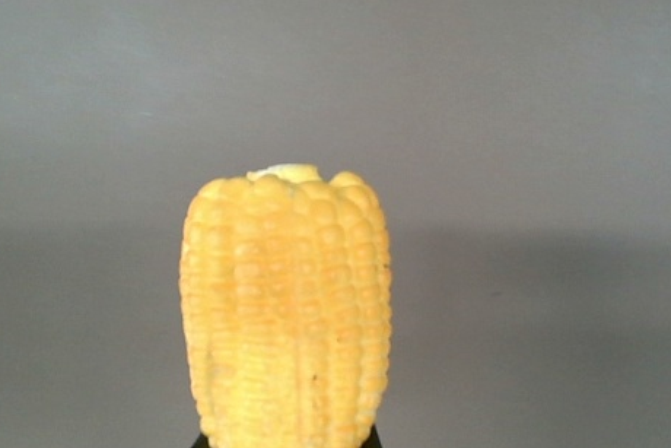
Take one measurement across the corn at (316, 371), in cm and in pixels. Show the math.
Actual size ≈ 4.3 cm
Edge pixels: (190, 371), (385, 371)
Size in the image = 385 - 190 = 195 px
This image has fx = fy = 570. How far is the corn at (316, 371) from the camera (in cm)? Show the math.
Distance from the camera = focal length · actual size / size in the image = 570 · 4.3 / 195 = 12.6 cm
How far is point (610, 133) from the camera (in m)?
0.379
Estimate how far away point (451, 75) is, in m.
0.378
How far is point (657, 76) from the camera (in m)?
0.372
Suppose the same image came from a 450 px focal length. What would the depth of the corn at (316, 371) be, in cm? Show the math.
Distance from the camera = focal length · actual size / size in the image = 450 · 4.3 / 195 = 9.9 cm
